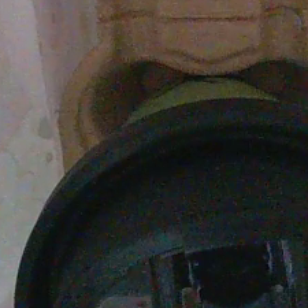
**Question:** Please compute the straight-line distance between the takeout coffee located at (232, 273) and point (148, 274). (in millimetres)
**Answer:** 14 millimetres

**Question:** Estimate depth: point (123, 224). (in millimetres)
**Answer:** 92 millimetres

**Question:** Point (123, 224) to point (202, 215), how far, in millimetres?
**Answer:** 14 millimetres

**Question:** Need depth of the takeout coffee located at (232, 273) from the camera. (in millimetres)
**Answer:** 89 millimetres

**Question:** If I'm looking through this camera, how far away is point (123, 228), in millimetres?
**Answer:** 92 millimetres

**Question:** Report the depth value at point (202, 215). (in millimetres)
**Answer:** 86 millimetres

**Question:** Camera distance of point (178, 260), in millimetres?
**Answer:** 88 millimetres

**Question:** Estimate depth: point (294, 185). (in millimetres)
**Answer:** 91 millimetres

